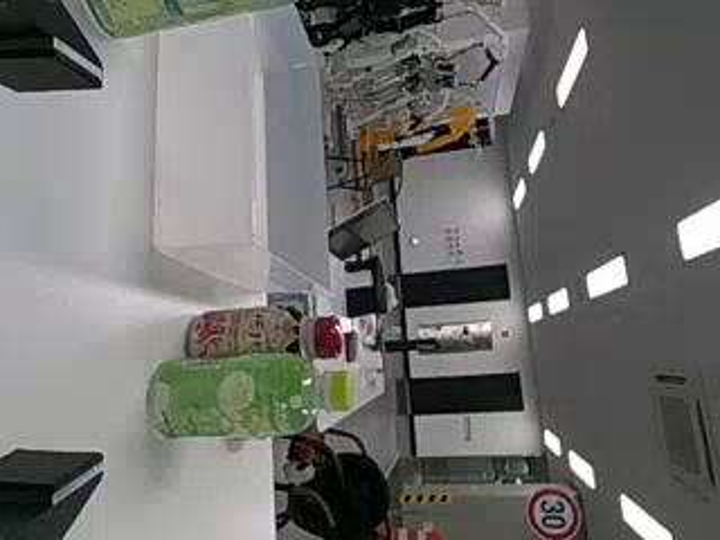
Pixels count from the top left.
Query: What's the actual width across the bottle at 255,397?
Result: 2.4 inches
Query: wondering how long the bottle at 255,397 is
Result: 6.2 inches
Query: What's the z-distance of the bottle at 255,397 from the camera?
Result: 14.1 inches
